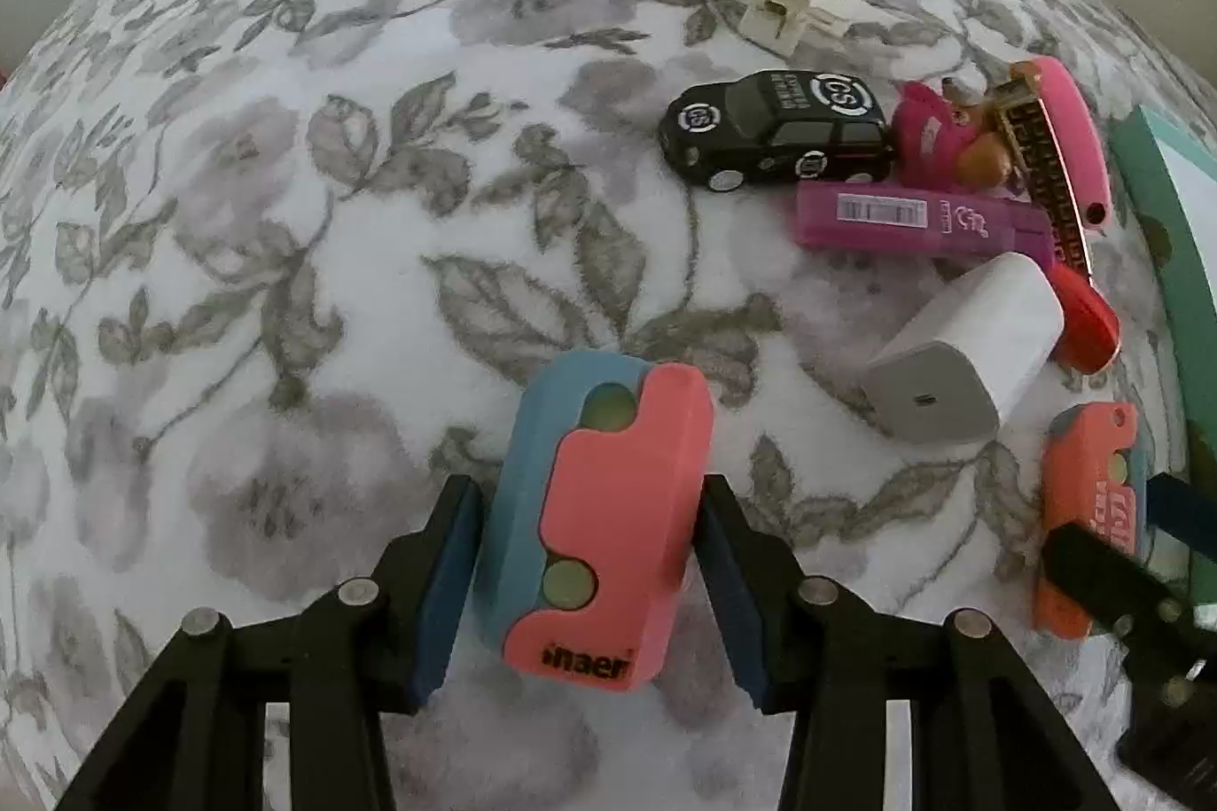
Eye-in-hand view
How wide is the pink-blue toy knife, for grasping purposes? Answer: Approximately 4.2 centimeters.
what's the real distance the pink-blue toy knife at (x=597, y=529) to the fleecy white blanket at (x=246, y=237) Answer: It's about 14.5 centimeters.
